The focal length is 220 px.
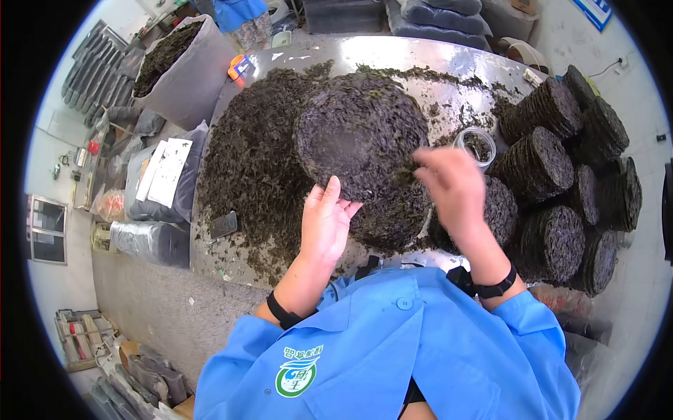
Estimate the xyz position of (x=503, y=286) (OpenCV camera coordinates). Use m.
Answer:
(0.216, 0.108, 0.237)

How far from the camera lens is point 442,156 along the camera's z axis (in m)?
0.227

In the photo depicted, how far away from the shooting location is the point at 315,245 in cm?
27.6

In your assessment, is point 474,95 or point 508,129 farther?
point 474,95

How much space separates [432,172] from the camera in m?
0.238

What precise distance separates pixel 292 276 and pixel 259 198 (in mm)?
496

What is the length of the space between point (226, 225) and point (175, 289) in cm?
159.8

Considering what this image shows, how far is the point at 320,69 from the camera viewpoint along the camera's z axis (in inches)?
30.94

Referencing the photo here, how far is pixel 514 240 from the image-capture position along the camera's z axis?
1.681ft

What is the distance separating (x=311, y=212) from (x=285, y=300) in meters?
0.133

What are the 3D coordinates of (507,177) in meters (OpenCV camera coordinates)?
(0.471, -0.100, 0.520)

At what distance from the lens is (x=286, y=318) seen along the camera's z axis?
0.917ft

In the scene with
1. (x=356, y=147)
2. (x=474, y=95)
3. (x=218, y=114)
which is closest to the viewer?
(x=356, y=147)

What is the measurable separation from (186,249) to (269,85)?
0.881m

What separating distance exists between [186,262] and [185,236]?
0.424 feet

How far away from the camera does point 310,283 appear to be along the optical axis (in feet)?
0.923

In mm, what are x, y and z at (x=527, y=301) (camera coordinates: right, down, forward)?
(266, 139, 222)

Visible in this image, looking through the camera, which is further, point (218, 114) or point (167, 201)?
point (218, 114)

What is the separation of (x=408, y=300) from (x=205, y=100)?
120.5 cm

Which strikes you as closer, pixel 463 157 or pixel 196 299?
pixel 463 157

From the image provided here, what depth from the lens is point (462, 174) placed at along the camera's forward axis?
0.707 ft

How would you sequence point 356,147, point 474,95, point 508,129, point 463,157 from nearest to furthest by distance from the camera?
point 463,157 → point 356,147 → point 508,129 → point 474,95

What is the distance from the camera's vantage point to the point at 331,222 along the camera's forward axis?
0.283 metres
